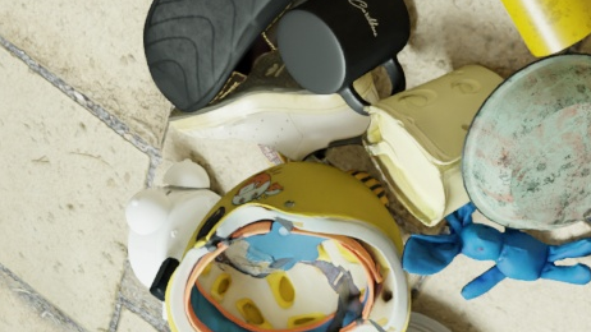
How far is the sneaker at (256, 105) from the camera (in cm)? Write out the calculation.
Edge pixels: (169, 127), (367, 117)
True span across the line of sight ≈ 19.2 cm
Apparent span = √((367 − 169)² + (127 − 117)²) = 198 px
Focal length ≈ 1170 px
Distance from the camera = focal length × true span / apparent span = 1170 × 19.2 / 198 = 113.5 cm
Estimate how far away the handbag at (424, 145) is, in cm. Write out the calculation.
Edge pixels: (434, 78), (434, 226)
True span across the line of sight ≈ 12.4 cm
Apparent span = 226 − 78 = 148 px
Distance from the camera = focal length × true span / apparent span = 1170 × 12.4 / 148 = 98.0 cm
